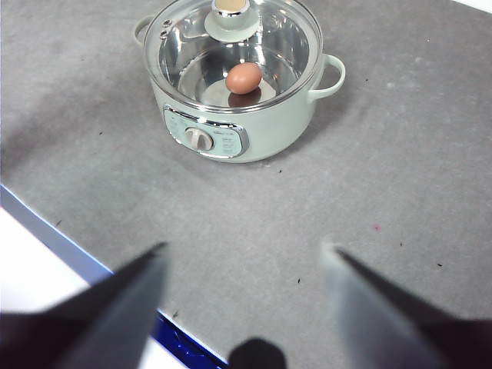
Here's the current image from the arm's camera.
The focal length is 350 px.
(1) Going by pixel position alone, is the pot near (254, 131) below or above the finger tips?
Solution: above
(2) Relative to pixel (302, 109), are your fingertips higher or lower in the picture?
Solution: lower
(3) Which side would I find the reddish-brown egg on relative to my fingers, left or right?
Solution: left
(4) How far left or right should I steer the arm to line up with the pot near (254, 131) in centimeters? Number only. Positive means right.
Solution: 0.3
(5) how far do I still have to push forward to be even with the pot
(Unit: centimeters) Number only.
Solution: 32.4
